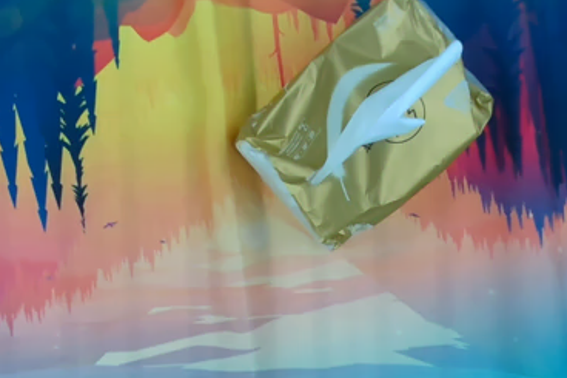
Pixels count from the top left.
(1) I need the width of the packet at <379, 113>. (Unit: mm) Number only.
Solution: 128
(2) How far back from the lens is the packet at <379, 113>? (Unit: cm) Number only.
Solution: 35.3
